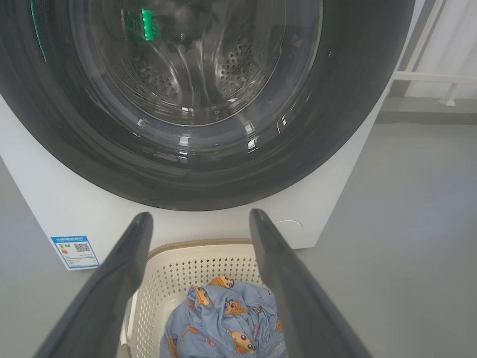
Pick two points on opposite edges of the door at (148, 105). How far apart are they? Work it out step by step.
Actual size ≈ 45.5 cm
Edges: (8, 105), (373, 105)
Apparent size = 373 − 8 = 365 px
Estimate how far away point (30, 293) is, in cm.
50.8
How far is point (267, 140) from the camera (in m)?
0.374
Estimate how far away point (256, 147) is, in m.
0.379
